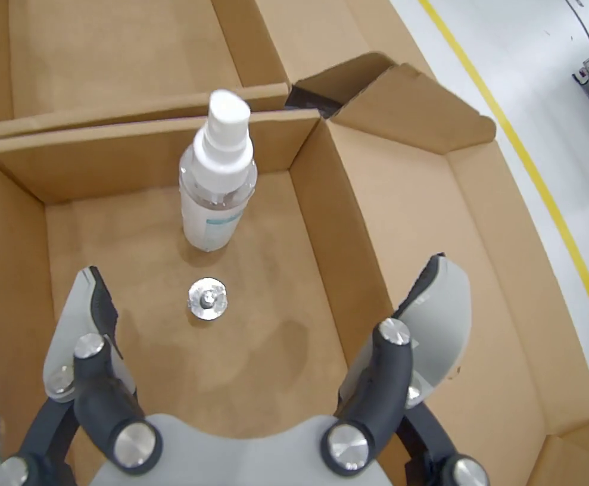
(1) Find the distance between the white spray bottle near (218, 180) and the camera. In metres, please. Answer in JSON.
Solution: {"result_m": 0.125}
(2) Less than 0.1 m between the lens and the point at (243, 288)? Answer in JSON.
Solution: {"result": false}
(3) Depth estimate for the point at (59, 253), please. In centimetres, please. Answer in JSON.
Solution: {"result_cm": 18.6}
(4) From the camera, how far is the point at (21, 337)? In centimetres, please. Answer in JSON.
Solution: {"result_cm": 13.2}
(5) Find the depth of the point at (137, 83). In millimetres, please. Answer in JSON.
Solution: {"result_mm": 244}
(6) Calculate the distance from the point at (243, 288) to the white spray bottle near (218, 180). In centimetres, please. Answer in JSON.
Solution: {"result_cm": 11.9}
